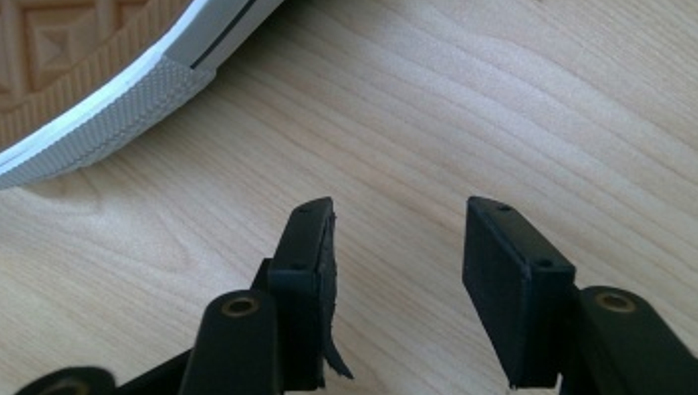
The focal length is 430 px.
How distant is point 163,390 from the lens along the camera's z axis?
6.3 cm

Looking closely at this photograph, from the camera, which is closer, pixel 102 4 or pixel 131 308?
pixel 102 4

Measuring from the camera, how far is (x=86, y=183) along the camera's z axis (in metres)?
0.151

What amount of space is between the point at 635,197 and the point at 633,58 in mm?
50

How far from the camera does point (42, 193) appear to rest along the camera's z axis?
151 mm

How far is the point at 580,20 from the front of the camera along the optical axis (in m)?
0.153

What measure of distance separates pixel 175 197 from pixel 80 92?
0.057 m

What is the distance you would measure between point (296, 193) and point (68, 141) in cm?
6.8

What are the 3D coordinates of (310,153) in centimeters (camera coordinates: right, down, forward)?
(-1.3, -1.5, 15.1)

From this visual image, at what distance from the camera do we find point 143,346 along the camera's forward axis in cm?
14.8

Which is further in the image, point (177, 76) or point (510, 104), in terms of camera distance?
point (510, 104)

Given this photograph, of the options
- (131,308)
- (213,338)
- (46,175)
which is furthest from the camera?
(131,308)

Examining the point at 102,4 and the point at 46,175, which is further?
the point at 46,175

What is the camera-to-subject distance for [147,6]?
3.72 inches

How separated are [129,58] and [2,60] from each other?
0.033m

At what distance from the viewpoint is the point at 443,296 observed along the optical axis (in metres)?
0.148

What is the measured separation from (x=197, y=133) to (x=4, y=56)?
5.7cm

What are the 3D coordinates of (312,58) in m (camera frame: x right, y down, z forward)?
(-0.013, -0.049, 0.153)

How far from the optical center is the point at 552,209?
0.149 m

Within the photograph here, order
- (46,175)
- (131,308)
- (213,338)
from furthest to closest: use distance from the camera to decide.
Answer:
(131,308)
(46,175)
(213,338)

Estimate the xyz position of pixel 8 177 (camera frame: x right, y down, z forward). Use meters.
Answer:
(-0.087, -0.005, 0.112)

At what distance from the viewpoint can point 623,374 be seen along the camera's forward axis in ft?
0.170
